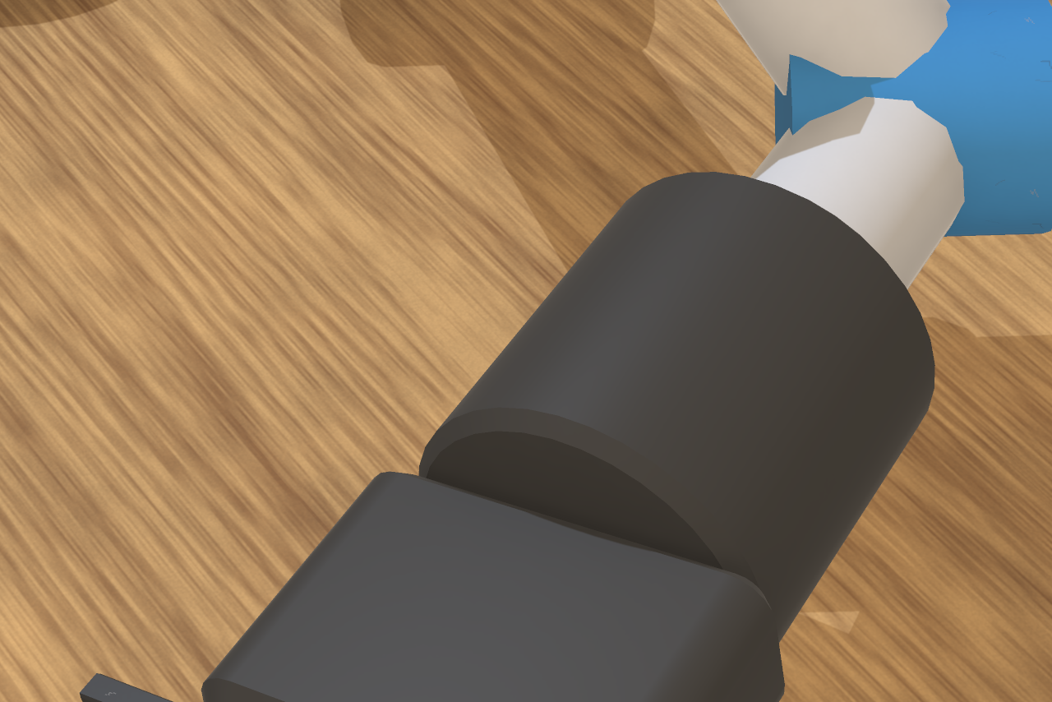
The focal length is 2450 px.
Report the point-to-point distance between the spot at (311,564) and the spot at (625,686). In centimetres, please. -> 6.8 centimetres
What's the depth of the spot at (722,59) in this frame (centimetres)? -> 65.5 centimetres
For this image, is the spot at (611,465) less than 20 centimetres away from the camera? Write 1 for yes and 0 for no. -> 0
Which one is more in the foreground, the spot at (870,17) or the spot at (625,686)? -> the spot at (625,686)
